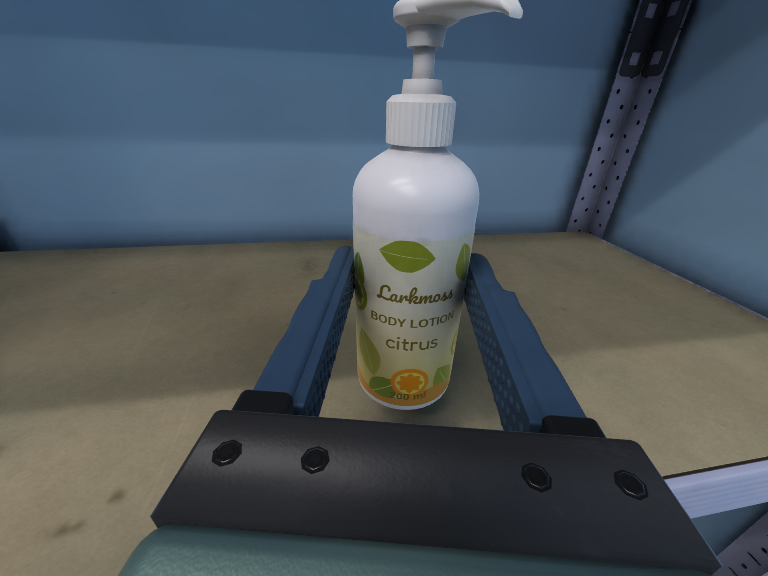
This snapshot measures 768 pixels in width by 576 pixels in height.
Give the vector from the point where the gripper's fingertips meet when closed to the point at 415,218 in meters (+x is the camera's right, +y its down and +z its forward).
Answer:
(-0.002, -0.013, -0.050)

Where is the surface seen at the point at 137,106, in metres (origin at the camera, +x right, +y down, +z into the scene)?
(-0.295, -0.217, 0.386)

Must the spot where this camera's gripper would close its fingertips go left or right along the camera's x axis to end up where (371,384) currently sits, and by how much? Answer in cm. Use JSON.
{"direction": "left", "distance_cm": 2.0}

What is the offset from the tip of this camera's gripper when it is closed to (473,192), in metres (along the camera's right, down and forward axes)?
(0.021, -0.024, -0.044)

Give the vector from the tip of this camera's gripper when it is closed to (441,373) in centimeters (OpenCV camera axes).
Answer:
(1.6, 5.5, -0.4)

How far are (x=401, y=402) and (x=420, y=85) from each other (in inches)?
5.51

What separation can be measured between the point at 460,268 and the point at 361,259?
0.04m

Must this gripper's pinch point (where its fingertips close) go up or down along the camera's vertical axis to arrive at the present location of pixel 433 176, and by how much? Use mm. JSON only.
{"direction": "up", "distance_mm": 28}

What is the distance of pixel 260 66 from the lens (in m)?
0.39

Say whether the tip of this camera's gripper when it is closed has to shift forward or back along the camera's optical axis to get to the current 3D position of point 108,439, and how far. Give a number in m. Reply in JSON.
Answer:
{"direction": "forward", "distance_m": 0.025}

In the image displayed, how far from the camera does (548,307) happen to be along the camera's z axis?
337 millimetres

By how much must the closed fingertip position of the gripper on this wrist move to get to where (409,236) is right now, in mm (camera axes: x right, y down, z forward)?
(-4, -7, -47)

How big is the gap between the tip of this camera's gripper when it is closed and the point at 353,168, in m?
0.34

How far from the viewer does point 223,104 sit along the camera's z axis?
0.40m

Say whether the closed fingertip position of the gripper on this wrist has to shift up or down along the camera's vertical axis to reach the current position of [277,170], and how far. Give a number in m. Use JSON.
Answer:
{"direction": "up", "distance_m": 0.151}

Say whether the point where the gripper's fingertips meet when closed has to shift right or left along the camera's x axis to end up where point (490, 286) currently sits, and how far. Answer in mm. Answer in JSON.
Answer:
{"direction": "right", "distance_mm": 30}

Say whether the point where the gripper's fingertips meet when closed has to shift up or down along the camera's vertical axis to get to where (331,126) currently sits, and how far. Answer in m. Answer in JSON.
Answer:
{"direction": "up", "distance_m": 0.204}

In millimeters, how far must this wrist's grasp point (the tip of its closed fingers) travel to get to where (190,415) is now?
172

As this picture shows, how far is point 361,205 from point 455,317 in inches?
2.64

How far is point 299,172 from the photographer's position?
45.3cm
